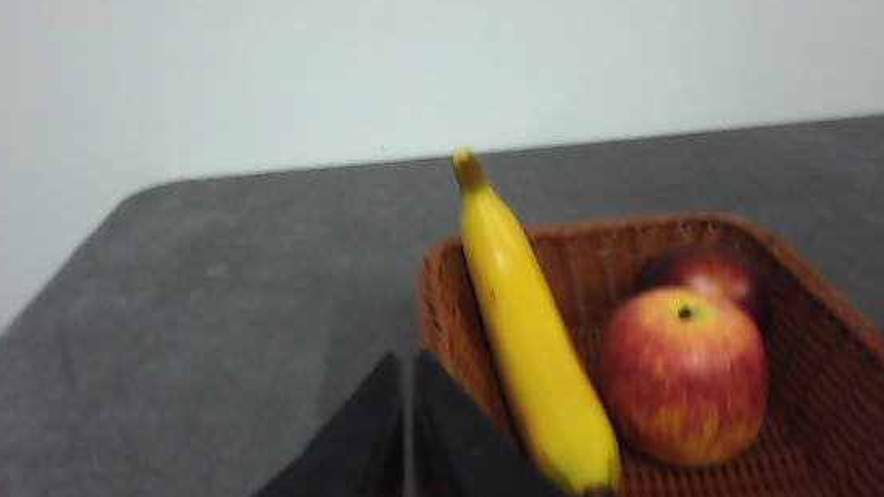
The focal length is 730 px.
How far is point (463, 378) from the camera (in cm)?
32.7
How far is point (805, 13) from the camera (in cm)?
71.2
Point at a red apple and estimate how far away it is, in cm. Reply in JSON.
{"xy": [681, 371], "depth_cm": 29.7}
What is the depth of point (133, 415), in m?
0.40
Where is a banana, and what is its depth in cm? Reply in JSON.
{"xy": [533, 328], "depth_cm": 34.9}
